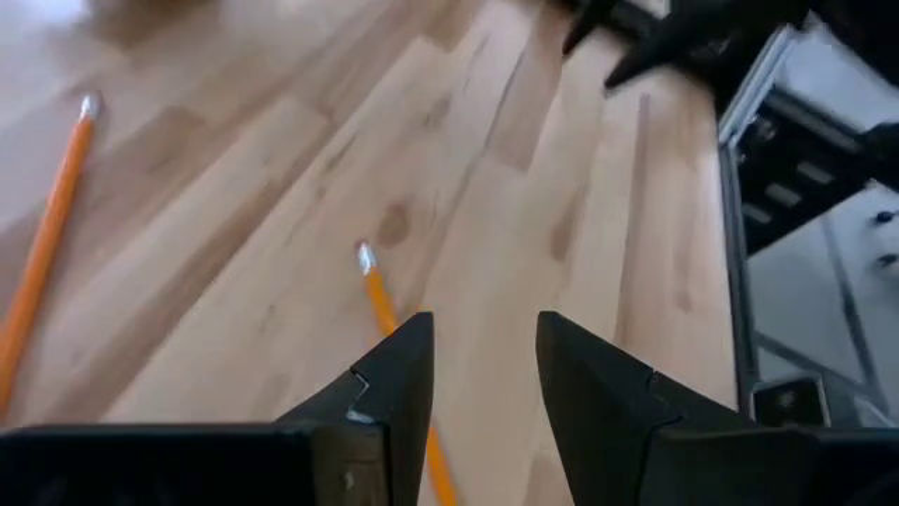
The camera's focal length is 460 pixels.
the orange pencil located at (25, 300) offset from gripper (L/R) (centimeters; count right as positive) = -19.2
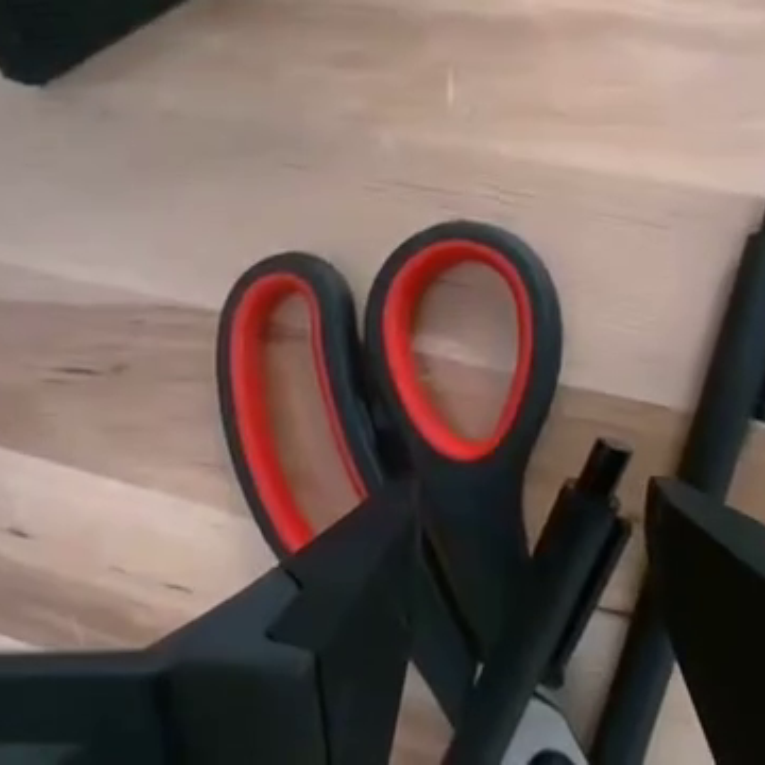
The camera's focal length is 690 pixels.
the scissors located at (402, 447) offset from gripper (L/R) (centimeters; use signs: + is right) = -2.5
